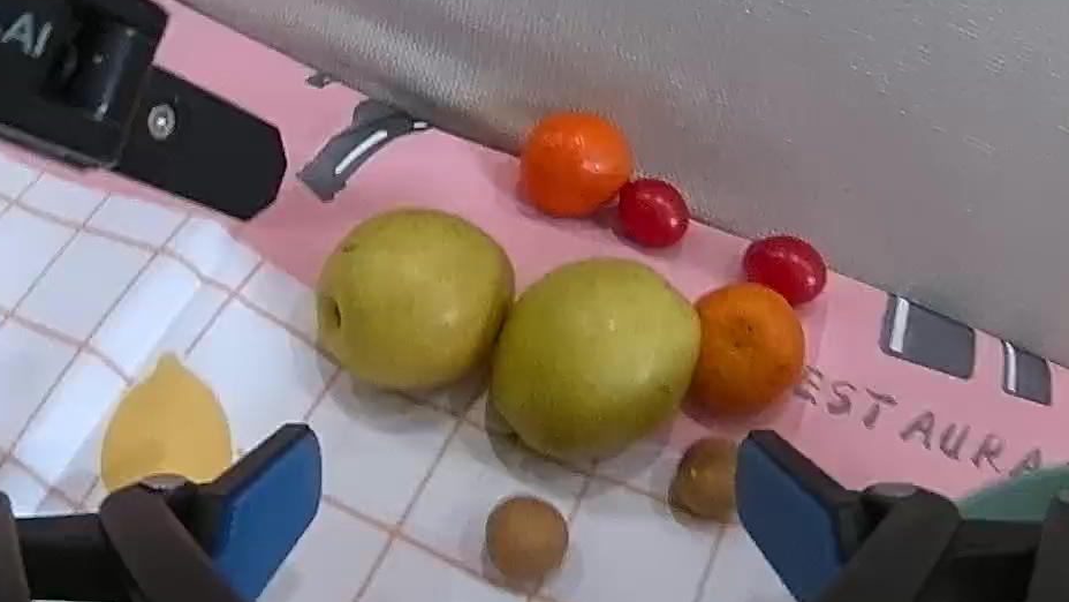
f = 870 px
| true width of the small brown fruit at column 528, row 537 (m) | 0.026 |
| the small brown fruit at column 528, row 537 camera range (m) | 0.247 |
